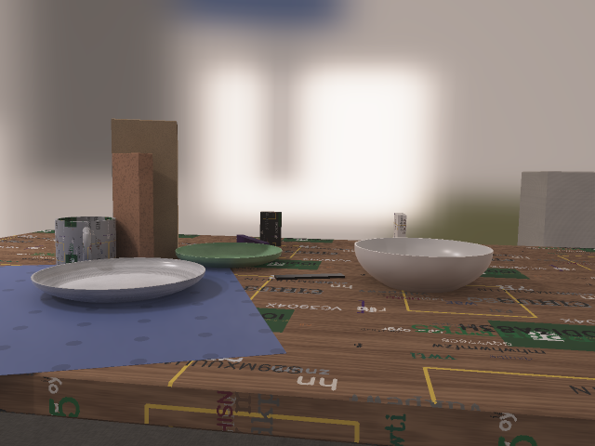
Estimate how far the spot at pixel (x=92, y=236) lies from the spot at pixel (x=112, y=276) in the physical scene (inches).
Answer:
3.1
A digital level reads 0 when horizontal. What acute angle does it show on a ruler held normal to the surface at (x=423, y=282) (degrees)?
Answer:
46
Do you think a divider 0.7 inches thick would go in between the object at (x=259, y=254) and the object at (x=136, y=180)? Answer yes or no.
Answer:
yes
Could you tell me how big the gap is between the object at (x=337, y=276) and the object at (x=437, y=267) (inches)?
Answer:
1.1
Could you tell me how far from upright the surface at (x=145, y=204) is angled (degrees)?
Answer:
0
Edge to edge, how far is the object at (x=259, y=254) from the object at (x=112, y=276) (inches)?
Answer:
1.5
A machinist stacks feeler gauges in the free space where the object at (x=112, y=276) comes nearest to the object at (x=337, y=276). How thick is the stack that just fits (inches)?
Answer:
3.6
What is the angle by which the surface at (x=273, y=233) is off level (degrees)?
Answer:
90
